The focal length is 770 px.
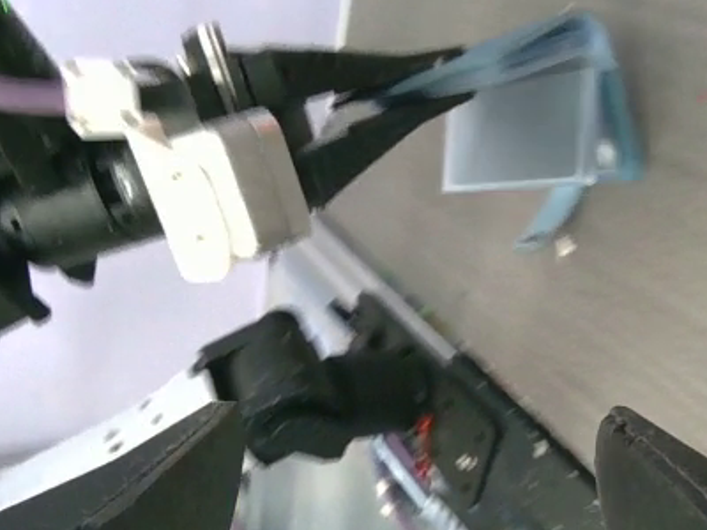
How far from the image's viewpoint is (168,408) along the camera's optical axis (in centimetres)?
47.4

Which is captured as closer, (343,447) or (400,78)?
(400,78)

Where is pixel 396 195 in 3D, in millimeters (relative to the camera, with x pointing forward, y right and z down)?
(582, 34, -52)

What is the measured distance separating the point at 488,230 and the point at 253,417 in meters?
0.184

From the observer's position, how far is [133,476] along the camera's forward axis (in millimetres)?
105

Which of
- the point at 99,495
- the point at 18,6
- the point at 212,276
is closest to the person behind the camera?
the point at 99,495

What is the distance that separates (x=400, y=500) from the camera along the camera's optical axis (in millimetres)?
577

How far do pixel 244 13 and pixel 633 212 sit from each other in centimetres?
46.3

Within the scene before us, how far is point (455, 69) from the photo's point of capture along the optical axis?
1.089 ft

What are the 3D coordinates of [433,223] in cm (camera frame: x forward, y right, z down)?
(53.7, 5.7, -2.8)

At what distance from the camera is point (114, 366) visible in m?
0.802

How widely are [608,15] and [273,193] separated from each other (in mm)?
230

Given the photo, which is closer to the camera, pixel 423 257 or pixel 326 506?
pixel 423 257

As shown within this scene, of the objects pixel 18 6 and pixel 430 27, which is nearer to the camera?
pixel 430 27

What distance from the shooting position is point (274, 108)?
29.2cm

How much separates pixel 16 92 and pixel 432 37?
1.045 ft

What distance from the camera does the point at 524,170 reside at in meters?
0.374

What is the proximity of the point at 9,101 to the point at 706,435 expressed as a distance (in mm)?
311

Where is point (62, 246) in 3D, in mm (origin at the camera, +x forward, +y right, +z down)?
(330, -119, -7)

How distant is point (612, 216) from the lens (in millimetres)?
380

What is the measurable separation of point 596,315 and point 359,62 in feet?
0.585

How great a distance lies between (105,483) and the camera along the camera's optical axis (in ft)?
0.339

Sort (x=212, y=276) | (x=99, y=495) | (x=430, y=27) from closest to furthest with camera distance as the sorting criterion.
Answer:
(x=99, y=495) → (x=212, y=276) → (x=430, y=27)
